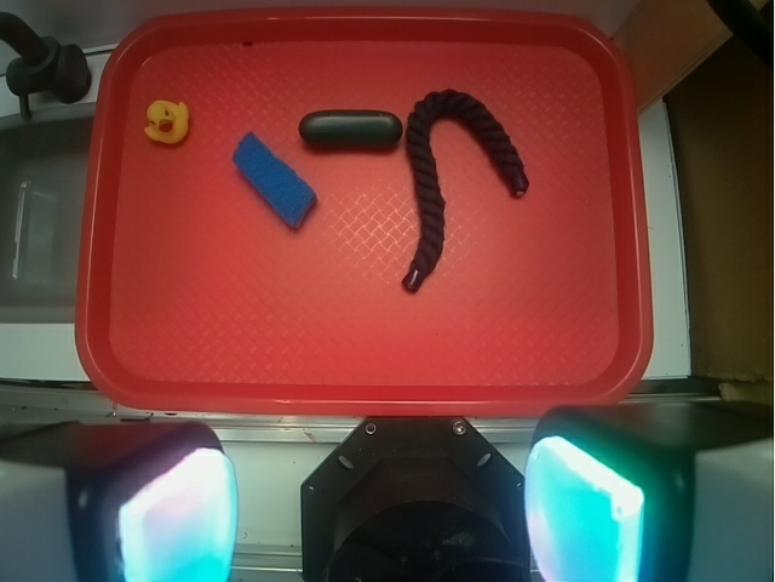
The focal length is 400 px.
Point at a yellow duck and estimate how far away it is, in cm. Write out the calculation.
Location: (167, 118)
Opposite edges: (165, 142), (168, 102)
Apparent size = √((168 - 165)² + (142 - 102)²) = 40 px
Physical size ≈ 3.1 cm
Distance = focal length × physical size / apparent size = 400 × 3.1 / 40 = 31.0 cm
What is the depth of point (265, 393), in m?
0.282
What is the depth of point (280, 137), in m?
0.305
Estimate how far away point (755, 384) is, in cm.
24.4
